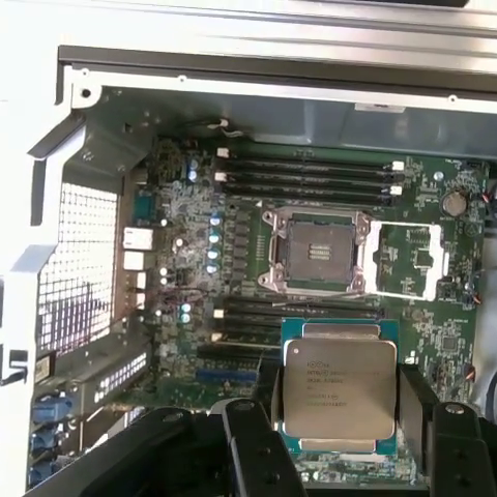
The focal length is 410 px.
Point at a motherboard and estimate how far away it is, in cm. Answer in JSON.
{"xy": [272, 233], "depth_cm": 35.3}
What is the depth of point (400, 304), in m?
0.361
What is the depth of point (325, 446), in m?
0.156
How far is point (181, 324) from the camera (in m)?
0.361
